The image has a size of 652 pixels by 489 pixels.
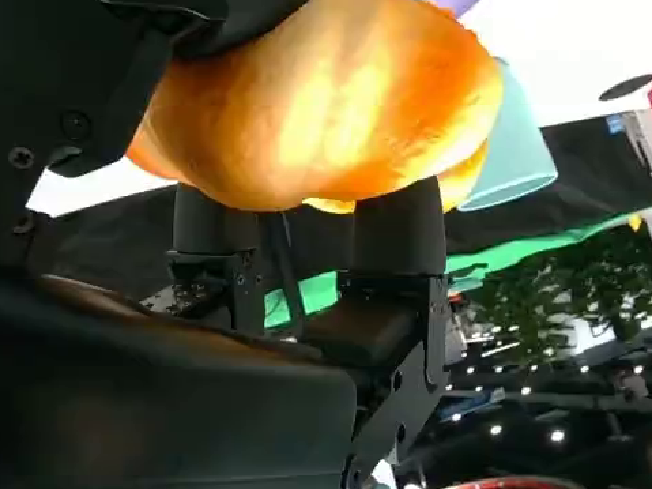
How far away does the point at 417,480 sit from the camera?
5.342m

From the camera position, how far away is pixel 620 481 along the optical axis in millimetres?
4634

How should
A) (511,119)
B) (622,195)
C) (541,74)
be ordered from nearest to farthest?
(511,119) → (541,74) → (622,195)

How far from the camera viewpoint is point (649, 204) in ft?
2.981

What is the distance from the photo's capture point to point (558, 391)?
5.059 metres

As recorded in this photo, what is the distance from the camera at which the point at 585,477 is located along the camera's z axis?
15.858ft

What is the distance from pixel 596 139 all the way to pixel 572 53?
0.567 meters

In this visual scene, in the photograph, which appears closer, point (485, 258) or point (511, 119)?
point (511, 119)

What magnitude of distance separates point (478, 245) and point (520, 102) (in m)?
0.507

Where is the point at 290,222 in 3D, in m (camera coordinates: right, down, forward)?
(-0.053, -0.033, 0.818)

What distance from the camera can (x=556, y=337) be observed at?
14.097ft

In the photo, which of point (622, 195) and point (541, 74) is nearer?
point (541, 74)

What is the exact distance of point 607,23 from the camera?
14.73 inches

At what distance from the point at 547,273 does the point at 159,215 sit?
390.2cm

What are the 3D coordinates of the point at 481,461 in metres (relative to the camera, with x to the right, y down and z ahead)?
(1.547, 2.162, 5.220)

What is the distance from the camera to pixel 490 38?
0.349 metres

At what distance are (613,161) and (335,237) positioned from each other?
0.516 m

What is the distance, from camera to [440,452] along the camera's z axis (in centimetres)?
532.4

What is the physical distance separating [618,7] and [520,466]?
220.54 inches

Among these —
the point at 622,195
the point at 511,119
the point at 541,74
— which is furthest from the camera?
the point at 622,195

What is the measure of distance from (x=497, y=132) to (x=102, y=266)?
0.575 metres

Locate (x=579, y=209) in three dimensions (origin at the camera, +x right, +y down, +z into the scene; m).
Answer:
(0.433, -0.061, 0.883)

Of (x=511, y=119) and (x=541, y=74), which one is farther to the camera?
(x=541, y=74)
